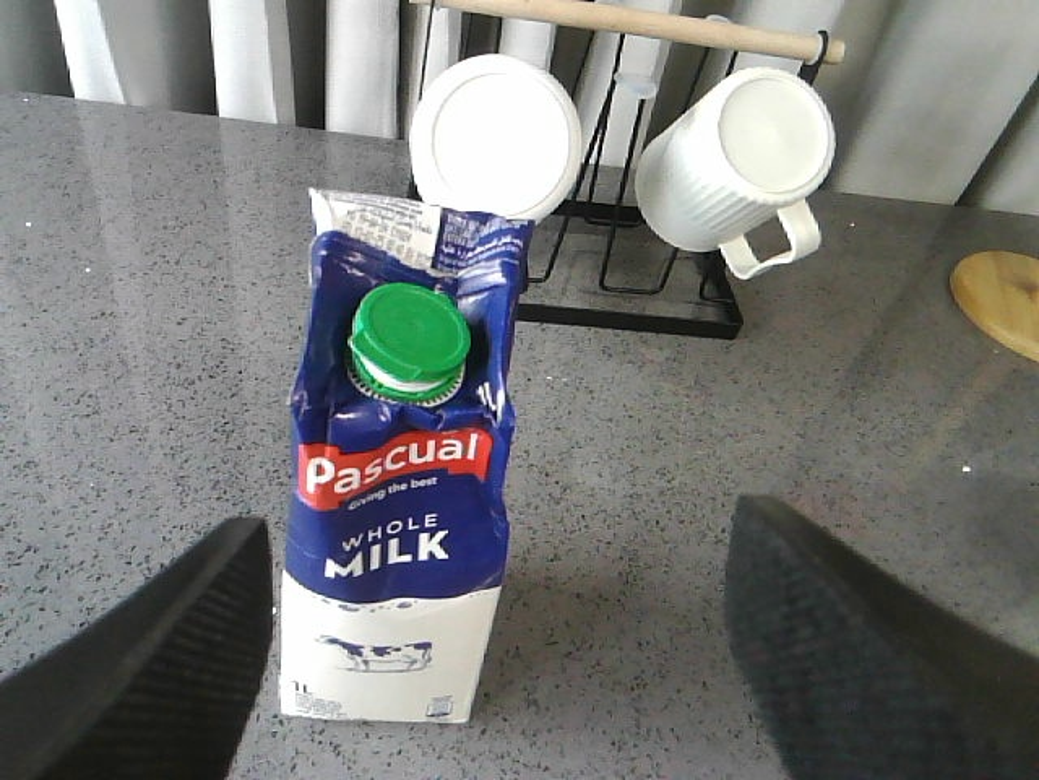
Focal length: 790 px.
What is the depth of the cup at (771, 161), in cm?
44.4
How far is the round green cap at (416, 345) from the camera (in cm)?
19.6
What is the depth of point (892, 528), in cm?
43.3
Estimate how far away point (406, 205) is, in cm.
23.2
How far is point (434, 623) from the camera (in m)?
0.253
